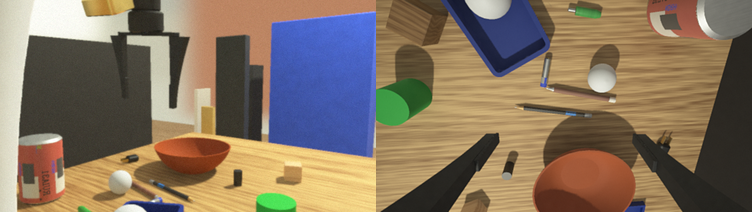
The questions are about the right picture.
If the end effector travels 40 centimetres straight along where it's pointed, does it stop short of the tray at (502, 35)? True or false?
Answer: false
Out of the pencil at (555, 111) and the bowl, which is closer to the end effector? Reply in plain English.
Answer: The pencil is closer.
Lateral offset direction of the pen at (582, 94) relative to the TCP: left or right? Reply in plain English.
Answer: For the pen at (582, 94), it's right.
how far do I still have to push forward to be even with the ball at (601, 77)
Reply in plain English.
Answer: Something like 13.5 centimetres.
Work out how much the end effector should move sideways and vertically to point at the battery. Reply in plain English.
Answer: Adjust 3.1 centimetres left and 3.0 centimetres up.
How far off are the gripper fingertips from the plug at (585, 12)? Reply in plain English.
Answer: My estimate: 19.3 centimetres.
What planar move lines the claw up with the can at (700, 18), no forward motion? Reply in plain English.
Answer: I'd say 13.1 centimetres right and 9.3 centimetres up.
